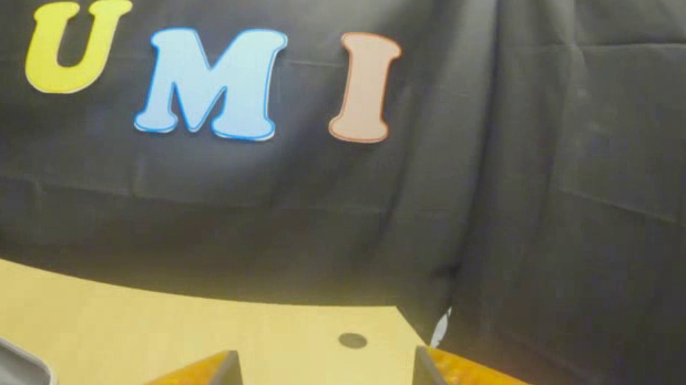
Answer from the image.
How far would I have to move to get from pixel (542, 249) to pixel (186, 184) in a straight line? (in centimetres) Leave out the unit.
81.8

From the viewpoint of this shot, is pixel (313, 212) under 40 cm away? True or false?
false

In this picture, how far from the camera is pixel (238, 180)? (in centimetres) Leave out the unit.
78.8

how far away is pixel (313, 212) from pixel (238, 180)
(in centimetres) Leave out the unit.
19.7

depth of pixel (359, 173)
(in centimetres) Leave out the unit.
85.4

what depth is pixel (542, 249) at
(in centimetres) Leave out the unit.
66.5

